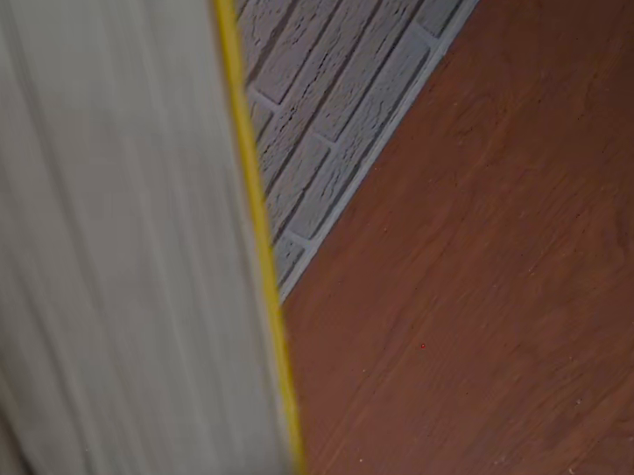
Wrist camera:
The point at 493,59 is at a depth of 0.610m.
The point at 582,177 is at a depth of 0.501m.
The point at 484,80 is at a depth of 0.610m.
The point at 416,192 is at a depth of 0.621m.
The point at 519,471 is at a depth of 0.451m.
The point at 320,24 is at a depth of 0.684m.
